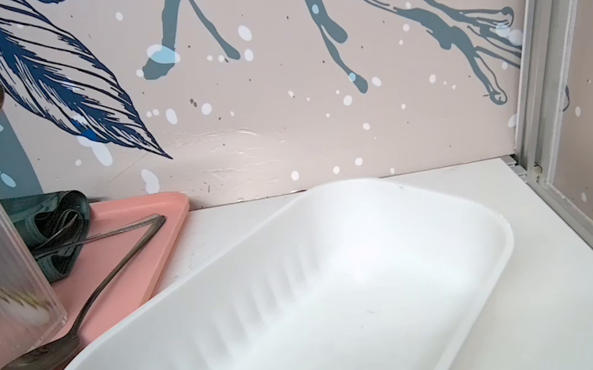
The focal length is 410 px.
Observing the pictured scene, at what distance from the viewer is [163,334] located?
25.4 cm

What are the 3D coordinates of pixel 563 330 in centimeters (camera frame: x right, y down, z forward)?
(17.6, 8.9, 23.5)

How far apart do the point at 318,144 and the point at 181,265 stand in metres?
0.21

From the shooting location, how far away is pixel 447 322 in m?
0.27

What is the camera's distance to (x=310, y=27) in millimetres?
477

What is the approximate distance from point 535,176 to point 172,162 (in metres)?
0.44

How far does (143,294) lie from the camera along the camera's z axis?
35.2 cm

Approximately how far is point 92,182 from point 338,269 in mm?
329

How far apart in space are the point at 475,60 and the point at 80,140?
45.8 cm

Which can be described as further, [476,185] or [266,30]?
[266,30]

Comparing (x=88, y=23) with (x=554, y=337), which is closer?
(x=554, y=337)

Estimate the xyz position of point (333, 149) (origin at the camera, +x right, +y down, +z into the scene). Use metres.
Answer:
(0.049, -0.039, 0.519)

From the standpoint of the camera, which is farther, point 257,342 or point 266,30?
point 266,30

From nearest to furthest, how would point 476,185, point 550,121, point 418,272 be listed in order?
point 418,272 → point 476,185 → point 550,121

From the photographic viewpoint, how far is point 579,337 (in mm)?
227

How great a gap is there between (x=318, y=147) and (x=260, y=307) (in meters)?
0.25

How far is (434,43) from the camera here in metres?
0.48

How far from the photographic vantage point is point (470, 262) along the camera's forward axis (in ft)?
0.95

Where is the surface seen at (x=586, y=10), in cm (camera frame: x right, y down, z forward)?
(28.7, -16.3, 37.8)

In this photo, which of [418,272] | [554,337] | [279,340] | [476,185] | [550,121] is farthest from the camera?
[550,121]

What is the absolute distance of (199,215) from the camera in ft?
1.55

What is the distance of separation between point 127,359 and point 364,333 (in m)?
0.14

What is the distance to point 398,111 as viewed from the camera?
503mm
